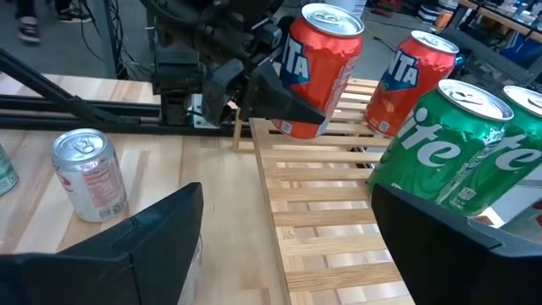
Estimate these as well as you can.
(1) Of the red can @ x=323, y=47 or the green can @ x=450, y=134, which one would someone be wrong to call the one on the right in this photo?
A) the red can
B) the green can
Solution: A
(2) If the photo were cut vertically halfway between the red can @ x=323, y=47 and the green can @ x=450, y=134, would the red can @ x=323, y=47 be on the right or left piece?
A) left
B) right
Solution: A
